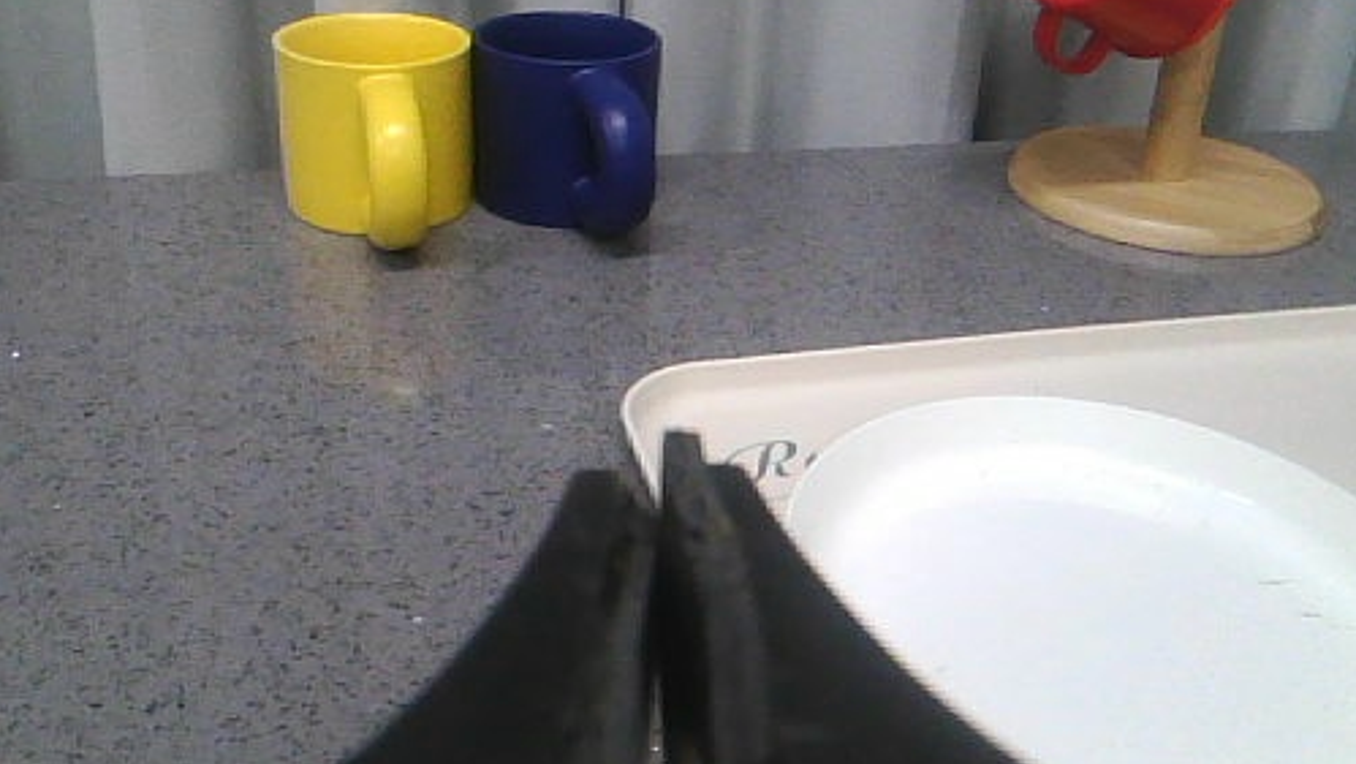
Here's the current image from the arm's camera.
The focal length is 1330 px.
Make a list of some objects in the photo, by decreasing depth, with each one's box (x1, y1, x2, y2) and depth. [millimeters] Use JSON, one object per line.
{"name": "dark blue mug", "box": [473, 11, 660, 237], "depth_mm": 583}
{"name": "yellow mug", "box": [272, 14, 473, 250], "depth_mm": 548}

